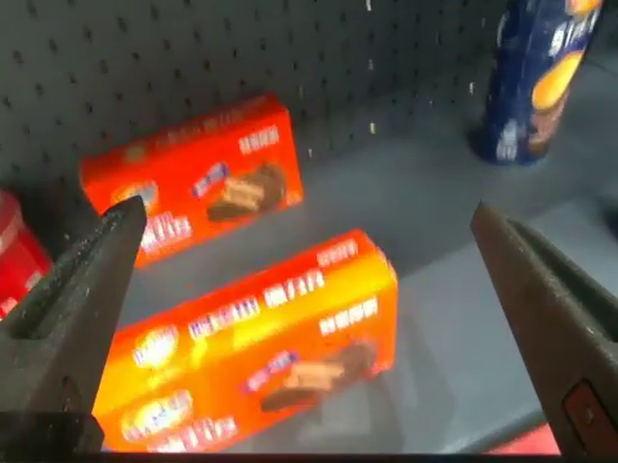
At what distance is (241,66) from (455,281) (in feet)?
0.800

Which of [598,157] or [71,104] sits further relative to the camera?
[598,157]

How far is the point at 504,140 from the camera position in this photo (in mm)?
393

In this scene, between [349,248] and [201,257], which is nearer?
[349,248]

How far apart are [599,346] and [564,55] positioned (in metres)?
0.326

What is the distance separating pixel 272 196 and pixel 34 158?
0.662ft

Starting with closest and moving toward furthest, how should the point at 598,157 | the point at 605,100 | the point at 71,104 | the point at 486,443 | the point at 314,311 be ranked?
1. the point at 314,311
2. the point at 486,443
3. the point at 71,104
4. the point at 598,157
5. the point at 605,100

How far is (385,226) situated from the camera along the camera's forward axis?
383 mm

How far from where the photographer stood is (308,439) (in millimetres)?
267

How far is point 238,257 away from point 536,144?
28.0cm

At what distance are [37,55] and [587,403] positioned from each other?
1.133 ft

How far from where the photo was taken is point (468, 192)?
401 mm

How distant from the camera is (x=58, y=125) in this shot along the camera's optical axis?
31.5 centimetres

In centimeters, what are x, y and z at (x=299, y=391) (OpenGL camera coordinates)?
(-0.6, -9.9, -26.1)

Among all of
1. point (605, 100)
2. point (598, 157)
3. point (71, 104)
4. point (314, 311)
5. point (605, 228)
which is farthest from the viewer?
point (605, 100)

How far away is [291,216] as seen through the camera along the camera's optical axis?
1.333 ft

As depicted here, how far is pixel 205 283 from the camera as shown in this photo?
0.363m

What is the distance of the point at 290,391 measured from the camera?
0.256 metres

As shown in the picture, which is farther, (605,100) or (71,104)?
(605,100)

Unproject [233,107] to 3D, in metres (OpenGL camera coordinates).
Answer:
(-0.065, 0.107, -0.364)

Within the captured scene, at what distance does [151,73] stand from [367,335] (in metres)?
0.252

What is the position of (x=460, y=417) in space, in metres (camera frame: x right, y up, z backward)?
(0.093, -0.116, -0.270)

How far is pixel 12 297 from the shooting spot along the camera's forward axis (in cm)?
29.2
